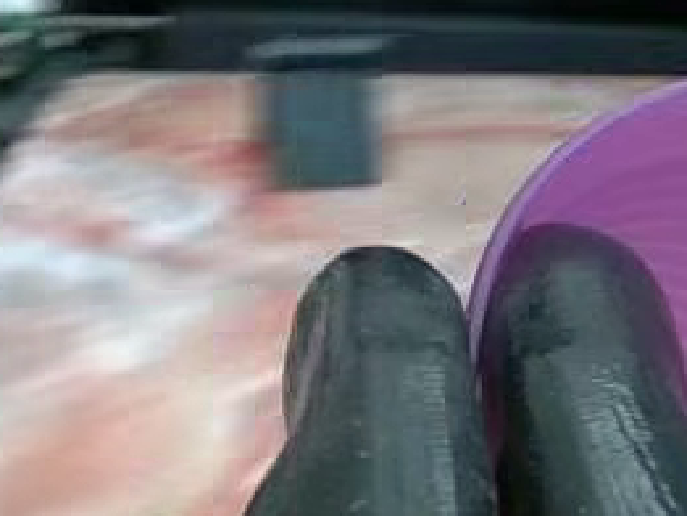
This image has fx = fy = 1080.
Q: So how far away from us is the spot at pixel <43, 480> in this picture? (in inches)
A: About 14 in.
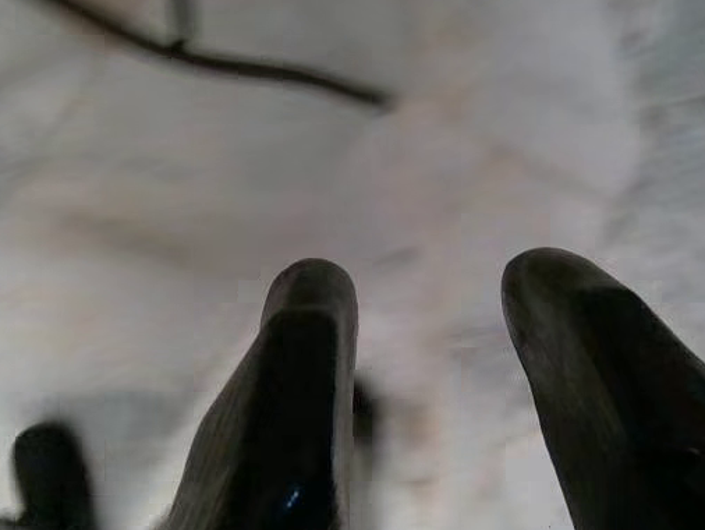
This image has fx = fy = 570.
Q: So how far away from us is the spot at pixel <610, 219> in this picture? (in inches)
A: About 26 in.
